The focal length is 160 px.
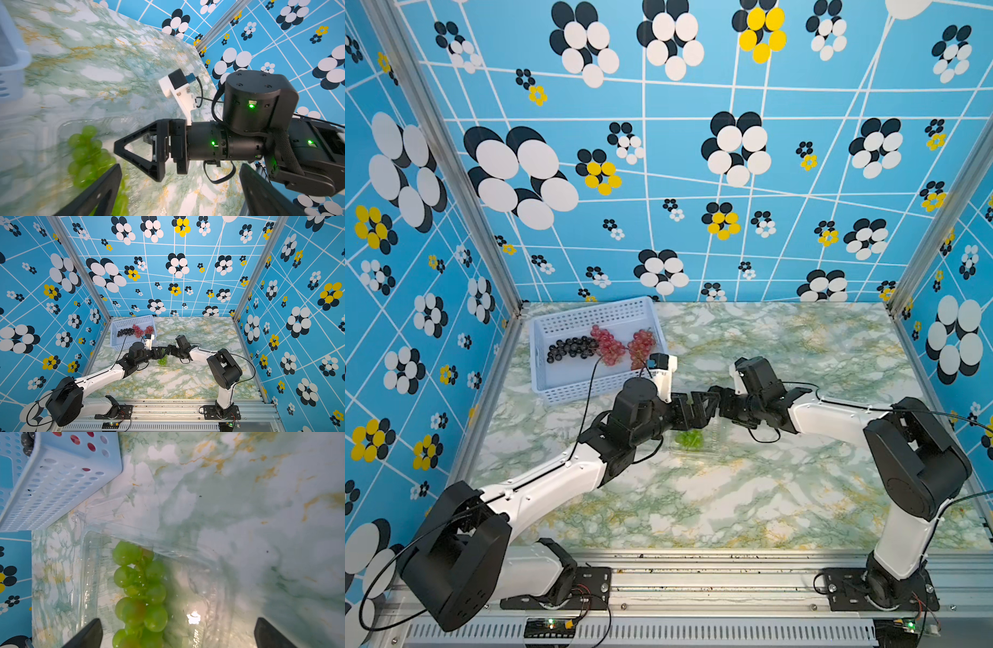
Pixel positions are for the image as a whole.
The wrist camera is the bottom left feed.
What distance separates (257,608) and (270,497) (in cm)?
7.0

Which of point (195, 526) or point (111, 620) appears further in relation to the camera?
point (111, 620)

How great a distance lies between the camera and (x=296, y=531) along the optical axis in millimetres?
95

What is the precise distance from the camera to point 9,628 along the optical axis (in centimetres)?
48.3

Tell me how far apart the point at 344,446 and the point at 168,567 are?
0.450 feet

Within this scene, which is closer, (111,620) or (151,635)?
(151,635)

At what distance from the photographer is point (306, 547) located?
0.302 feet

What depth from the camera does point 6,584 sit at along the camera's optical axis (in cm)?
47.4

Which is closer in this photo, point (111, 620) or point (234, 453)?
point (234, 453)

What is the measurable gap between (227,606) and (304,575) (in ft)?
0.171

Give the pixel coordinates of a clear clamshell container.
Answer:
[208, 594]

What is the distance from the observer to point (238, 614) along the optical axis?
0.379 ft

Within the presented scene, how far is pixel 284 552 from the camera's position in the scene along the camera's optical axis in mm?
98

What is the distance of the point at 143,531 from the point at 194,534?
2.47 inches

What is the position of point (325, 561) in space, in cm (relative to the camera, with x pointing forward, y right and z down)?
(8.7, 8.5, 1.1)

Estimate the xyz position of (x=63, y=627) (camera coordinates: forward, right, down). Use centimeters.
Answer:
(30.9, -20.9, 15.6)

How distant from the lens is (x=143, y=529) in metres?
0.172

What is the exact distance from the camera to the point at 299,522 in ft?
0.307

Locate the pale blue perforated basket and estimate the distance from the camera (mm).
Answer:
(56,478), 177 mm
